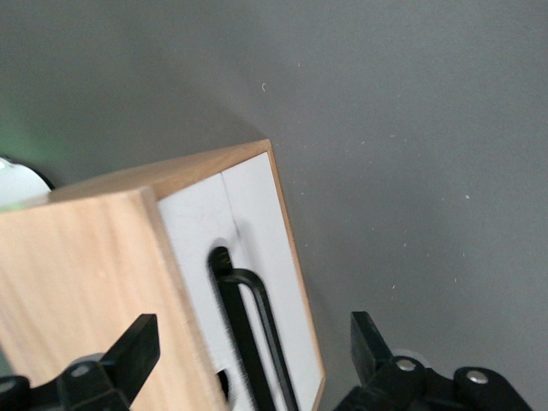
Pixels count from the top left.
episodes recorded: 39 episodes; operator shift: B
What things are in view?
wooden box with white front, black handle, gripper fingers, grey surface, round white object

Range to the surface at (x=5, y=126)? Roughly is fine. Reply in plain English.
Close to 0.54 m.

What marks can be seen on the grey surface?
It has a few small, pale specks scattered over it.

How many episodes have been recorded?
39 episodes

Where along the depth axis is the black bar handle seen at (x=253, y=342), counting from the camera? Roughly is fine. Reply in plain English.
I'd say 0.29 m.

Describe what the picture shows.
A tilted view from between two black gripper fingers shows a light wooden box with a white front and a black handle against a plain grey surface.

